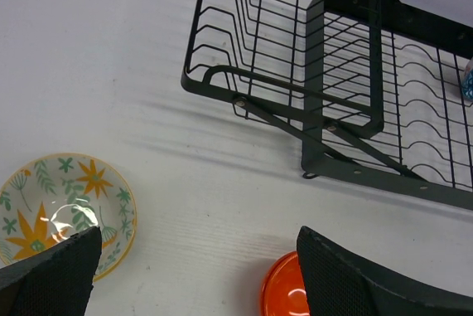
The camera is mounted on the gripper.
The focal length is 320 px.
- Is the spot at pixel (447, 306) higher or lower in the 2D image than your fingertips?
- lower
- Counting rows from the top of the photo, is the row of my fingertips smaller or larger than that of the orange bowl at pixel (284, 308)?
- smaller
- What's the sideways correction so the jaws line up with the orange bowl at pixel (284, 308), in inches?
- right: 3.3 in
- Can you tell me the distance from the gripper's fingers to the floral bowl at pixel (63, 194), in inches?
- about 9.1 in
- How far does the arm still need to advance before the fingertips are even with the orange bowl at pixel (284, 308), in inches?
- about 2.2 in
